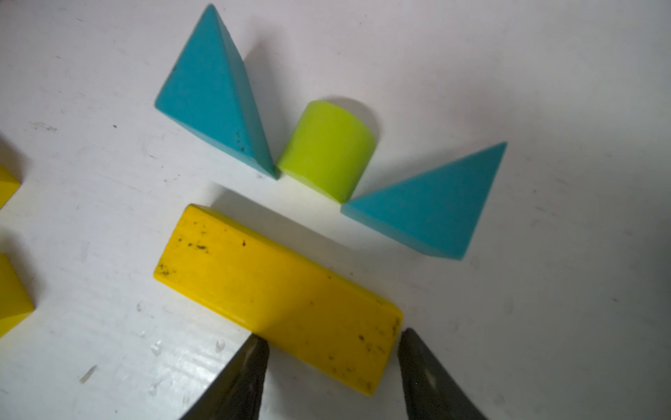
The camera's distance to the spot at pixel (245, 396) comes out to 7.5 cm.
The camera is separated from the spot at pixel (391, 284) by 10.0 cm.
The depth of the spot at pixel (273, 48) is 11.2 cm.
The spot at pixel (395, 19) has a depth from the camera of 11.3 cm.
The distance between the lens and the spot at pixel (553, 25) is 11.3 cm.
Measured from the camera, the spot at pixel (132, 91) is 11.1 cm away.
